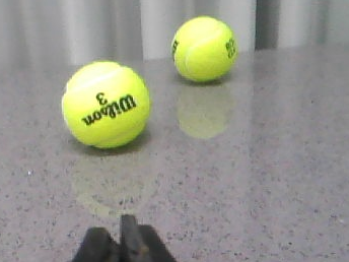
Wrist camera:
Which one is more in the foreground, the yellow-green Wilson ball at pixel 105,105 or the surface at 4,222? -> That's the surface at 4,222.
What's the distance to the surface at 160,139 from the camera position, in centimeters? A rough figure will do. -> The camera is 41 centimeters from the surface at 160,139.
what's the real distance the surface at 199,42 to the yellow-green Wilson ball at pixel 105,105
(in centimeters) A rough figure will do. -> Approximately 18 centimeters.
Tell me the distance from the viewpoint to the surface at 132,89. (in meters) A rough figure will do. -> About 0.37 meters from the camera.
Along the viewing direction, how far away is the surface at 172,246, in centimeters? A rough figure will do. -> About 27 centimeters.
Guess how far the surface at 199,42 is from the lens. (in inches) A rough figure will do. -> Maybe 20 inches.
